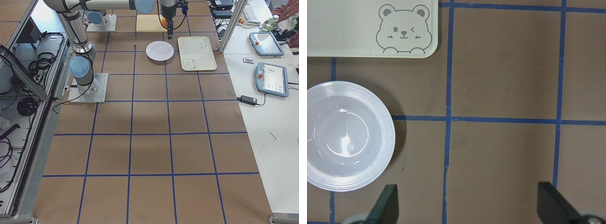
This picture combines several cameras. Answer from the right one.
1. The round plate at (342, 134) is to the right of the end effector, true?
No.
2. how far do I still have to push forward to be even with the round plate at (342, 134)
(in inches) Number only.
12.7
